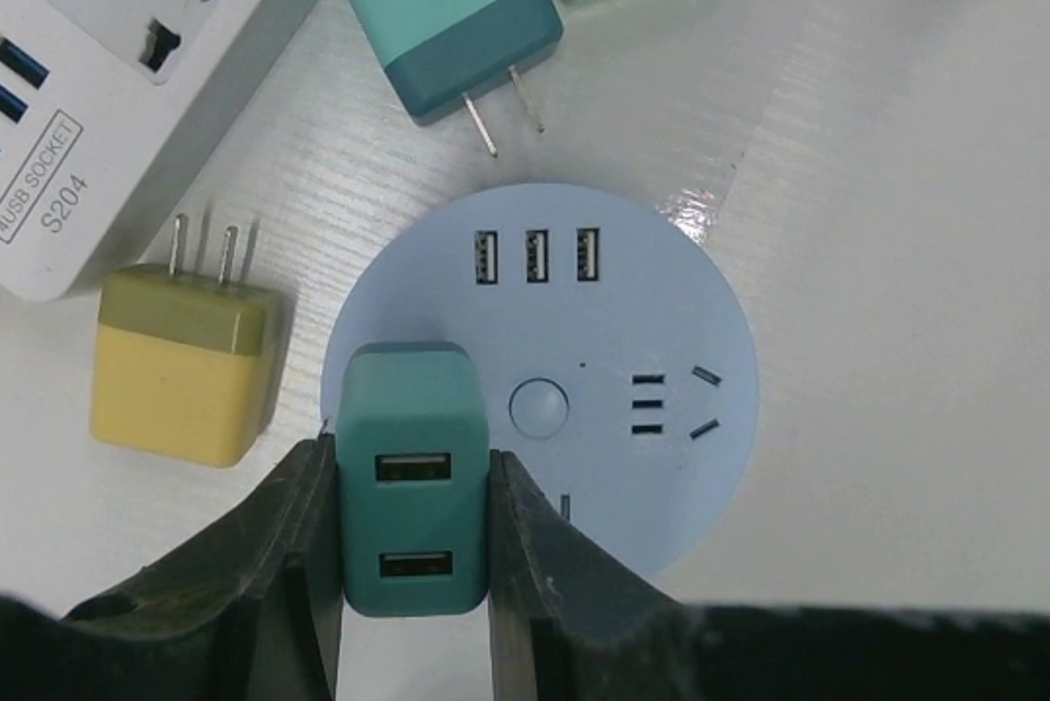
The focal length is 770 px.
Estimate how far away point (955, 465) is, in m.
0.22
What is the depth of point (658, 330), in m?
0.18
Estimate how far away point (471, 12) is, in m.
0.17
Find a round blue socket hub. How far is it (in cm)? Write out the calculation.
Location: (605, 336)
Edge pixels: (376, 258), (750, 444)
Apparent span = √((750 - 376)² + (444 - 258)²) = 418 px
True span ≈ 10.2 cm
Depth = focal length · true span / apparent span = 770 · 10.2 / 418 = 18.8 cm
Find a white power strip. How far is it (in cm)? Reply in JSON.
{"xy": [141, 16], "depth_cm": 16.7}
